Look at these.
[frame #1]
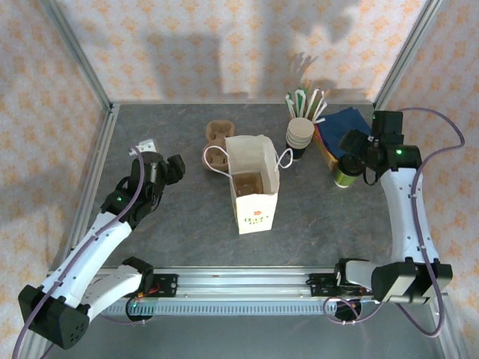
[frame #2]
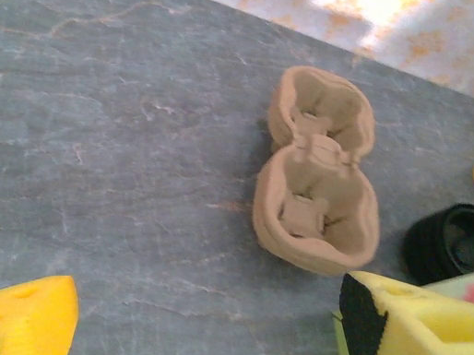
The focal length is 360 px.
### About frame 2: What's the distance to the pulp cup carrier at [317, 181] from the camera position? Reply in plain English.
Looking through the camera, the pulp cup carrier at [317, 181] is about 34.3 cm away.

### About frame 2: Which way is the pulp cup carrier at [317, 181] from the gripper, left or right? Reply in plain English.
The lateral correction needed for the pulp cup carrier at [317, 181] is to the right.

